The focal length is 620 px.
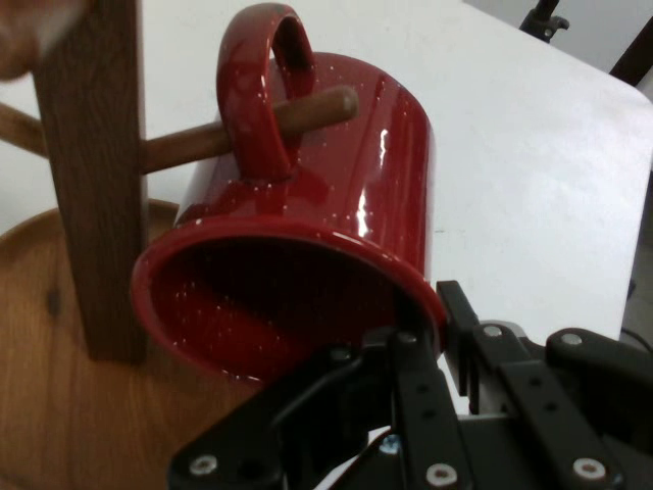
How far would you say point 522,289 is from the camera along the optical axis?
0.361m

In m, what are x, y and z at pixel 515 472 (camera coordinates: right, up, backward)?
(0.031, -0.037, -0.101)

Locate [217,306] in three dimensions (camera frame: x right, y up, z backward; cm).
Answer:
(-3.8, -2.2, -21.7)

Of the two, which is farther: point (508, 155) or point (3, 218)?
point (508, 155)

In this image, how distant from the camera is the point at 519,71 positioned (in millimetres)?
481

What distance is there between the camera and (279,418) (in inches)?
4.74

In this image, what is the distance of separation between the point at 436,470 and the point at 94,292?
15.4 centimetres

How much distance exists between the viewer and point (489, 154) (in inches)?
16.53

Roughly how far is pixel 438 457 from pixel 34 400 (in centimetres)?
21.0

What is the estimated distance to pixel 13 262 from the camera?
280 millimetres

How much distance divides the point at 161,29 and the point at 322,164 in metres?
0.297

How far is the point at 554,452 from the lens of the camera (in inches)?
3.77

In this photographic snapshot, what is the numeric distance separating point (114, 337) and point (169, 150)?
112 millimetres

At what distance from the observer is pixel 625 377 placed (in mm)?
130

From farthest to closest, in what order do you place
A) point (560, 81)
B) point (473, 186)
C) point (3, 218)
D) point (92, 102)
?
point (560, 81) → point (473, 186) → point (3, 218) → point (92, 102)

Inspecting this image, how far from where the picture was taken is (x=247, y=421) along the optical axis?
4.71 inches

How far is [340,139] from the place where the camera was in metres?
0.174

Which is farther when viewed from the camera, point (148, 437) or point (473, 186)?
point (473, 186)

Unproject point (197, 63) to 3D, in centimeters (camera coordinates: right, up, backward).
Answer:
(-8.4, 11.7, -40.2)

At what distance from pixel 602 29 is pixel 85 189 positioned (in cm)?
88.5

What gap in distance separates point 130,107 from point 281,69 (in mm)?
65

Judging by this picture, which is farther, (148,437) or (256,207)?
(148,437)

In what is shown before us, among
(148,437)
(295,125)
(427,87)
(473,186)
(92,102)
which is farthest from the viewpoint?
(427,87)
